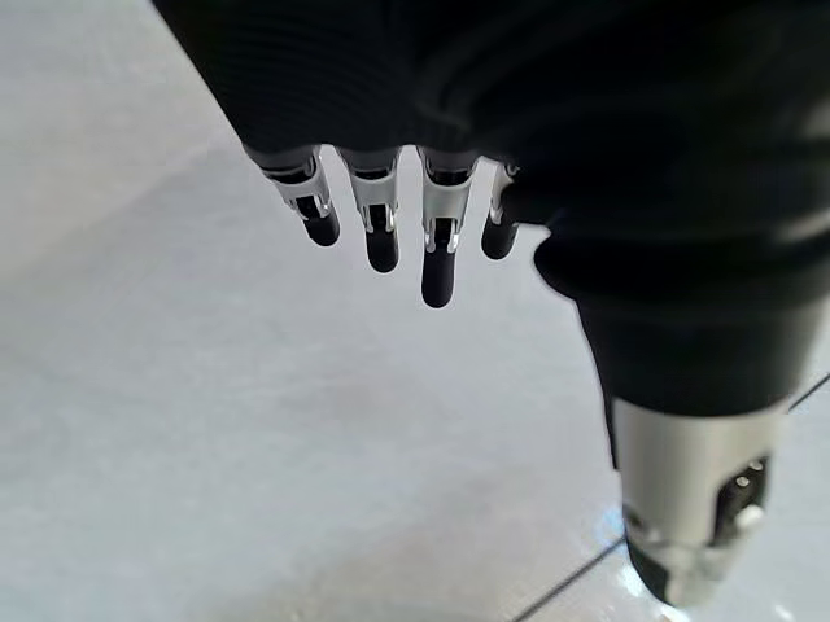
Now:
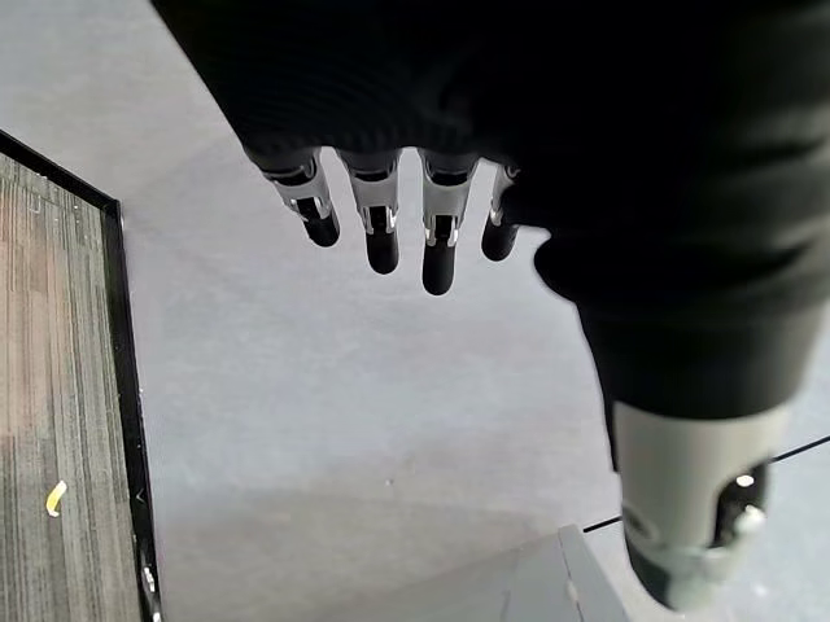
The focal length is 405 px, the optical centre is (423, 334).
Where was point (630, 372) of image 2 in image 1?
on the gripper
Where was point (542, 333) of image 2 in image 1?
[434, 403]
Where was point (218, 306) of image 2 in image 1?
[52, 436]
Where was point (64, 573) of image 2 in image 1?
out of view
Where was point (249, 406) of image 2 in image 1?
[99, 558]
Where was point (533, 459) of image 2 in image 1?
[446, 550]
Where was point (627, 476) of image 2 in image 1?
on the gripper
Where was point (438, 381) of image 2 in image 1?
[330, 479]
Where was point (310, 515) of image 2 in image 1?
out of view
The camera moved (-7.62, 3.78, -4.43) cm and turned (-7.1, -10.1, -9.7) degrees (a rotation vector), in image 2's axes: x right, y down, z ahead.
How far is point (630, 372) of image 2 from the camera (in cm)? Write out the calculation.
In image 1: it moves with the camera, so can't triangulate
Depth by eye ~ 6.9 cm
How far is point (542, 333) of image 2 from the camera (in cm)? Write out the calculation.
In image 1: (434, 403)
Lens distortion: small
Without the rotation = (434, 403) rotated by (7.1, 10.1, 9.7) degrees = (498, 360)
Shift in x = 498 - 542 = -44 px
Pixels from centre = 498 - 423 = 75 px
Depth = (focal length * move right - pixels from centre * move ahead) / shift = (405 * (-7.62) - 75 * (-4.43)) / (-44) = (-3086.1 - (-332.25)) / (-44) = -2753.85 / (-44) = 62.6 cm
